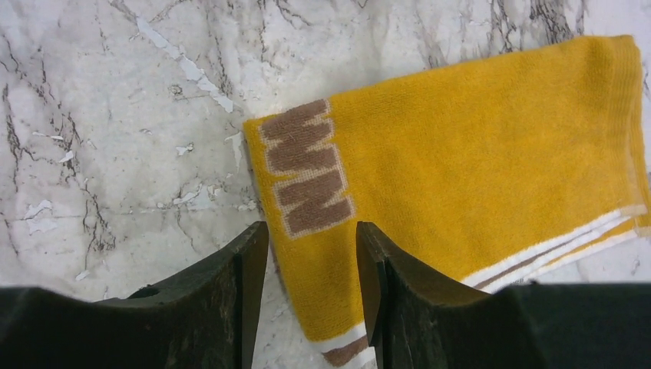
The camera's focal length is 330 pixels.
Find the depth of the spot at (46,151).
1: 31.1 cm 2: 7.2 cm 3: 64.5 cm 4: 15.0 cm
4: 15.0 cm
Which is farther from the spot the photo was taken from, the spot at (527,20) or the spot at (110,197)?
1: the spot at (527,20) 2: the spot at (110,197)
1: the spot at (527,20)
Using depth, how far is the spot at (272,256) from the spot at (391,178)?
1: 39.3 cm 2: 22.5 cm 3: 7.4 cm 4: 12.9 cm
3: 7.4 cm
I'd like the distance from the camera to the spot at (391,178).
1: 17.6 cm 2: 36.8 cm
1: 17.6 cm
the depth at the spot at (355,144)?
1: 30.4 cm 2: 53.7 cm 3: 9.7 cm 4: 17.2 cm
4: 17.2 cm
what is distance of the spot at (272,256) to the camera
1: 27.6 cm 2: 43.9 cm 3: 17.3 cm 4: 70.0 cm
3: 17.3 cm
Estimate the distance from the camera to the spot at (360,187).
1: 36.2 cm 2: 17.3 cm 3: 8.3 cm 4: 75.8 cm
2: 17.3 cm
